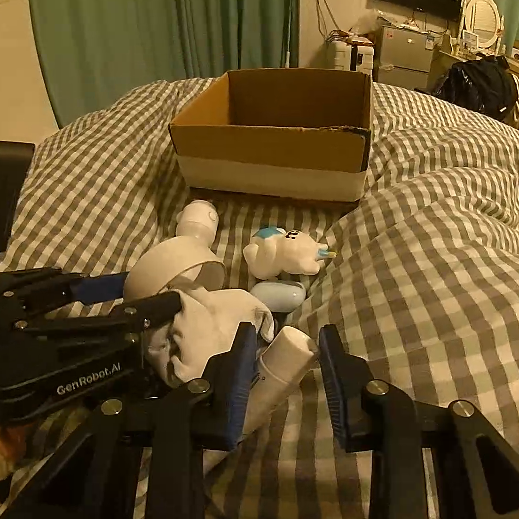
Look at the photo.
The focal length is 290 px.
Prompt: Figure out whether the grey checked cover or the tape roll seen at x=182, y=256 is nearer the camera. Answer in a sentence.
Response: Checking the tape roll seen at x=182, y=256 against the grey checked cover, the one with less depth is the grey checked cover.

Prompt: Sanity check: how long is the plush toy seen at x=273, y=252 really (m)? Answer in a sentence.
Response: Along its longest axis, the plush toy seen at x=273, y=252 measures 0.076 metres.

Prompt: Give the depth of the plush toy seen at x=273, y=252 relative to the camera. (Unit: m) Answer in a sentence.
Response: Measured from the camera, the plush toy seen at x=273, y=252 is 0.250 metres away.

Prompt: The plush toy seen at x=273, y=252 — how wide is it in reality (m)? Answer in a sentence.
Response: To fit around the plush toy seen at x=273, y=252, the fingers should spread 0.037 metres.

